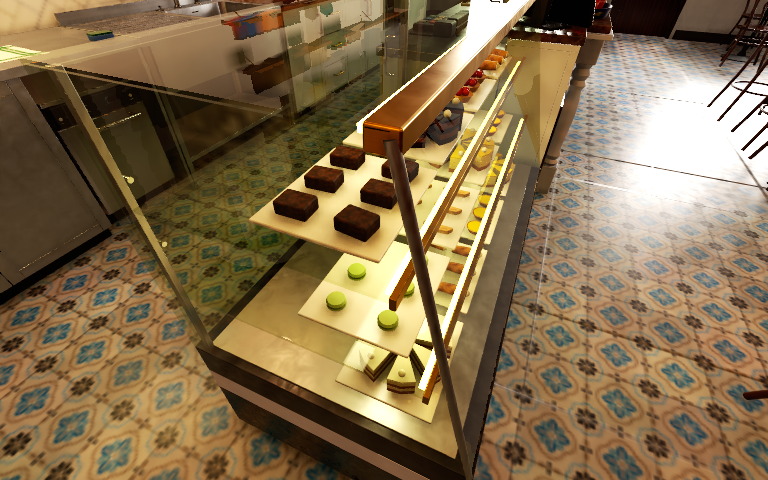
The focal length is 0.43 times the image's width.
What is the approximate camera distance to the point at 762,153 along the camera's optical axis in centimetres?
285.6

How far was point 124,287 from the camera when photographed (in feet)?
5.64

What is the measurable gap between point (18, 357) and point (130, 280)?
1.567 feet

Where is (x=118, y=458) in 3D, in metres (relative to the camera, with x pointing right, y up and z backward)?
(-0.873, -0.718, -1.164)

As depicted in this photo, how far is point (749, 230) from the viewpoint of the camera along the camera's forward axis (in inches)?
82.84

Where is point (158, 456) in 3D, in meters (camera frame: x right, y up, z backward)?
(-0.745, -0.715, -1.169)

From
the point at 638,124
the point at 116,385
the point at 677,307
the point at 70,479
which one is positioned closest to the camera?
the point at 70,479

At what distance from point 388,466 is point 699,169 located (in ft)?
10.26

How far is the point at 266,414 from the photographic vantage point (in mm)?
1078

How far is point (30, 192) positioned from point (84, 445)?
1121 millimetres

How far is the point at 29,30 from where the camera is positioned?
1.87 meters

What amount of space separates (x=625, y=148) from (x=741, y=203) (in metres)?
0.85

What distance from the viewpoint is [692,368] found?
1.43 meters

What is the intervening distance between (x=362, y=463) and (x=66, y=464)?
992mm

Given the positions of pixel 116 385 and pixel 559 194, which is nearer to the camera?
pixel 116 385

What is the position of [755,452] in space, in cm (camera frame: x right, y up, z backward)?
(125.7, -71.9, -119.8)

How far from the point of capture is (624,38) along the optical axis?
19.638 feet

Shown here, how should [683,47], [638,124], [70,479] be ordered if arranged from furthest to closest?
[683,47]
[638,124]
[70,479]

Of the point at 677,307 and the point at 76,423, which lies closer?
the point at 76,423

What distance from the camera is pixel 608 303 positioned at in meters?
1.68

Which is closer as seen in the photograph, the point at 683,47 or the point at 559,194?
the point at 559,194

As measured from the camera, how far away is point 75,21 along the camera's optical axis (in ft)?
6.63

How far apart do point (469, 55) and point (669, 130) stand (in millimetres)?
3680
